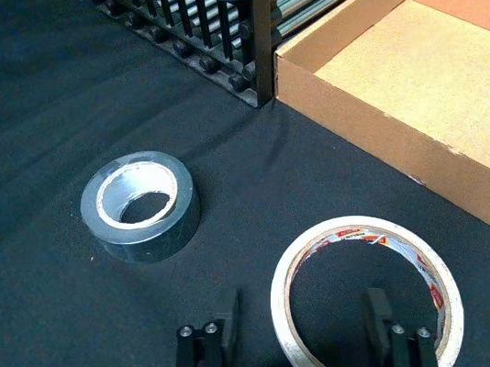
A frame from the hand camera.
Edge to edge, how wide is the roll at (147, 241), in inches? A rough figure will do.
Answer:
2 inches
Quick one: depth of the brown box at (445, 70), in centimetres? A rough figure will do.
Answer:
29 centimetres
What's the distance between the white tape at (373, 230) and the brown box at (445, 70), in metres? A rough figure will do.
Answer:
0.17 metres
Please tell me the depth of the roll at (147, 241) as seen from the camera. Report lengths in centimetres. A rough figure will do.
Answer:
18 centimetres
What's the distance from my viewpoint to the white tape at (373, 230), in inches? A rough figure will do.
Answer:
8 inches
